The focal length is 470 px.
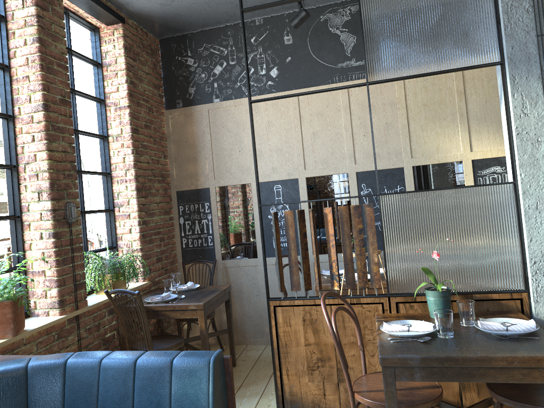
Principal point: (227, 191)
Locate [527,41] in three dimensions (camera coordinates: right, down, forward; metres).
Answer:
(1.61, -0.80, 2.51)

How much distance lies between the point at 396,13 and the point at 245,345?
3.41 metres

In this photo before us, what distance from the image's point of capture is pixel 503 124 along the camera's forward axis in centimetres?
270

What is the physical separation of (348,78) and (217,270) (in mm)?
2335

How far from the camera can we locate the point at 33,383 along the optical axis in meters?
2.05

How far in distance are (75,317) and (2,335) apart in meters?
0.65

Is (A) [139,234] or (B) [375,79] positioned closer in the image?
(B) [375,79]

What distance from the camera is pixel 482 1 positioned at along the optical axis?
2.63 metres

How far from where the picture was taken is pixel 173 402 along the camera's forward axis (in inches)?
75.1

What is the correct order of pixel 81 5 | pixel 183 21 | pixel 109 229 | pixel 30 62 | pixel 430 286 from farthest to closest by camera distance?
pixel 183 21, pixel 109 229, pixel 81 5, pixel 30 62, pixel 430 286

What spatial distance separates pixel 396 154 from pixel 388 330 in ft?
7.93

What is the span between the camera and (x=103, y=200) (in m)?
4.25

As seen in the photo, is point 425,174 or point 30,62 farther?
point 425,174

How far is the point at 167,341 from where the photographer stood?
3.57 m

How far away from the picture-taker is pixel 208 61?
194 inches

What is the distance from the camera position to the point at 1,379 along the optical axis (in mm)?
2030

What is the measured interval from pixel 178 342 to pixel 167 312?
0.78ft

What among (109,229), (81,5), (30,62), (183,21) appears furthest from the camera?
(183,21)

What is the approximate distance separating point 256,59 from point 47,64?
2255 mm

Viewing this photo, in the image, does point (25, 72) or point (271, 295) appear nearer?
point (25, 72)

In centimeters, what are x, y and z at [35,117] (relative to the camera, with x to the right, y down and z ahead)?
(-129, -50, 313)

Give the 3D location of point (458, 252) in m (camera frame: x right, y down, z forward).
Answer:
(1.31, 0.34, 2.66)

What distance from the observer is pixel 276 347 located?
292 centimetres
